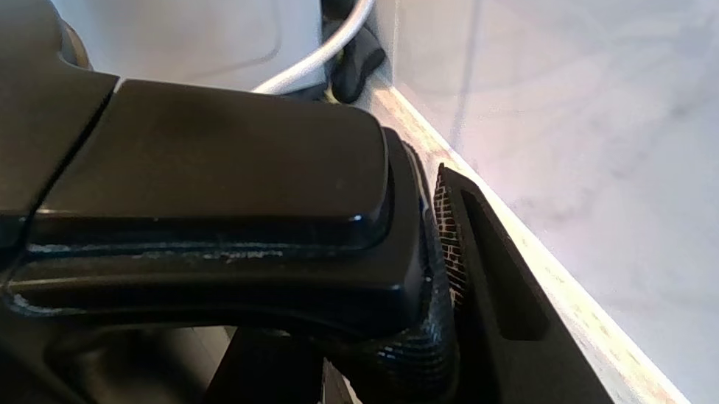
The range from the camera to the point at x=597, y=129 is 231 millimetres.
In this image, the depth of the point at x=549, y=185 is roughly 275 millimetres.
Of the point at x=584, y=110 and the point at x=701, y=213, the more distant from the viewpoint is the point at x=584, y=110.
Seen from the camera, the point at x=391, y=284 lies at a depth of 62 millimetres.
